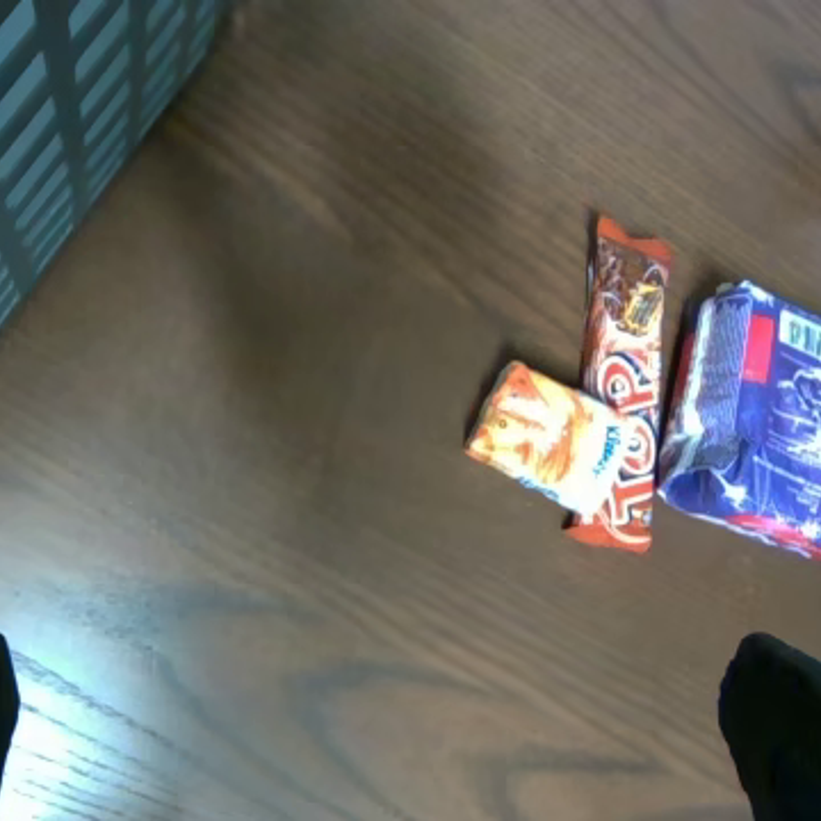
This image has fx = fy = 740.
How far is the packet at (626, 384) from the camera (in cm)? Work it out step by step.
Actual size ≈ 4.3 cm
Edges: (581, 381), (661, 387)
Size in pixels = √((661 - 581)² + (387 - 381)²) = 80 px
Depth = focal length · actual size / size in pixels = 740 · 4.3 / 80 = 39.8 cm
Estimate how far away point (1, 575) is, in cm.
33.3
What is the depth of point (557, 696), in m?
0.395
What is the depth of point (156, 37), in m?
0.266
